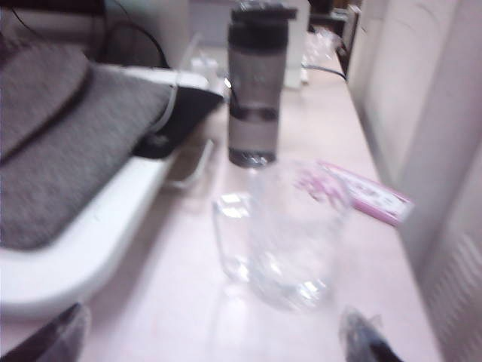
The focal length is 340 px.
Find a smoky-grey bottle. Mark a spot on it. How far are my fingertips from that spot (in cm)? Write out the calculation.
Where the fingertips would meet: pixel (213, 319), depth ≈ 9.5 cm
Smoky-grey bottle: pixel (258, 26), depth ≈ 36.5 cm
Ahead = object depth - fingertip depth = 36.5 - 9.5 = 27.0 cm
Right of the fingertips ≈ 2.1 cm
Down from the fingertips ≈ -20.2 cm
Total distance = √(ahead² + right² + down²) = √(27.0² + 2.1² + (-20.2)²) = 33.8 cm
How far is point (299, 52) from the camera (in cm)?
70.0
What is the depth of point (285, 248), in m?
0.260
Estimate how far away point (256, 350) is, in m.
0.254
